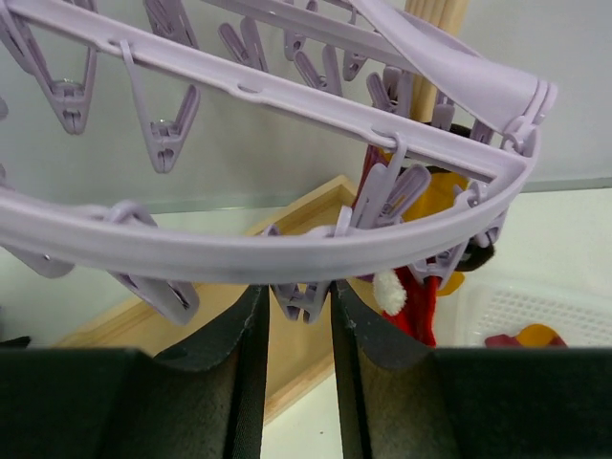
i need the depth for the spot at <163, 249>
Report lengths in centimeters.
About 9 cm from the camera.

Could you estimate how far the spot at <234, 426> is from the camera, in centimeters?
I'd estimate 7 cm.

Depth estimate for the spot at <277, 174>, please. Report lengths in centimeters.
64 cm, roughly.

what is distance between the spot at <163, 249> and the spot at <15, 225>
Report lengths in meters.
The distance is about 0.04 m.

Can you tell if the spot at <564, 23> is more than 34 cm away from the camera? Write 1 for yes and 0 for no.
1

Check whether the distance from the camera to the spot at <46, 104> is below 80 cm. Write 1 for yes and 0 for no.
1

